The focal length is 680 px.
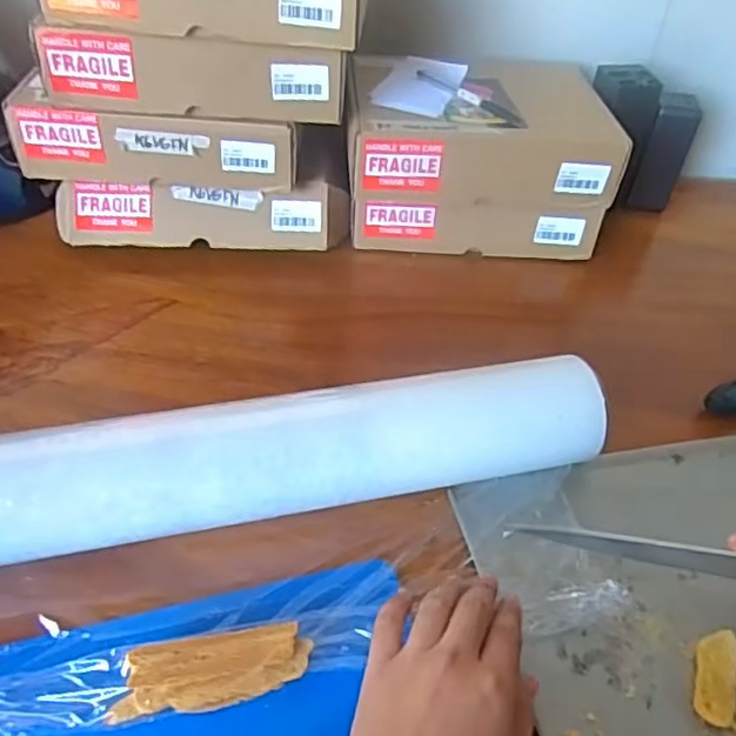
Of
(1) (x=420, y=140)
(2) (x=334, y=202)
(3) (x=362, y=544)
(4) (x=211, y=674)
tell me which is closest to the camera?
(4) (x=211, y=674)

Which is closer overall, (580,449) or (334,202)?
(580,449)

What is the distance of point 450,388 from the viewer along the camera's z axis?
0.47 m

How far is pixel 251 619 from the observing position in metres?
0.42

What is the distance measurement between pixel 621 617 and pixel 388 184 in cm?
42.5

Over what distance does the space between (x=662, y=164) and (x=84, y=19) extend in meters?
0.62

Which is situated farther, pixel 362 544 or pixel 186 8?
pixel 186 8

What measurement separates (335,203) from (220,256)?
0.427 ft

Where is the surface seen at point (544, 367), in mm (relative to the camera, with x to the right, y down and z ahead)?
(125, 0, 482)

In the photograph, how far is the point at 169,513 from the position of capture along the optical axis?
433 mm

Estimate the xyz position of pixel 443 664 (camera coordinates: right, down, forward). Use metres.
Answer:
(0.039, 0.151, 0.346)

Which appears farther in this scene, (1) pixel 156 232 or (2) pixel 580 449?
(1) pixel 156 232

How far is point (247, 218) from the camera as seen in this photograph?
69.5 cm

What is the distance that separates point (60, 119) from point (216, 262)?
0.19 meters

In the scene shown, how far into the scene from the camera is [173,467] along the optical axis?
0.43 metres

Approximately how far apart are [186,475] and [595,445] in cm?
29.0

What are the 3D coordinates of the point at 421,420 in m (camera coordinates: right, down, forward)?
(0.037, 0.036, 0.467)

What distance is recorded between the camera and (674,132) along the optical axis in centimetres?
76.1

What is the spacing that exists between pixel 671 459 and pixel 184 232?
19.68 inches

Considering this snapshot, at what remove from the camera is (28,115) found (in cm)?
62.3

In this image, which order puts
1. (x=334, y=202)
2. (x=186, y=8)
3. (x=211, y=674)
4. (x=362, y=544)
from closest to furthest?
(x=211, y=674), (x=362, y=544), (x=186, y=8), (x=334, y=202)

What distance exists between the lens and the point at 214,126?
2.058 ft

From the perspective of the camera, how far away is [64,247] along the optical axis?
69.3 cm
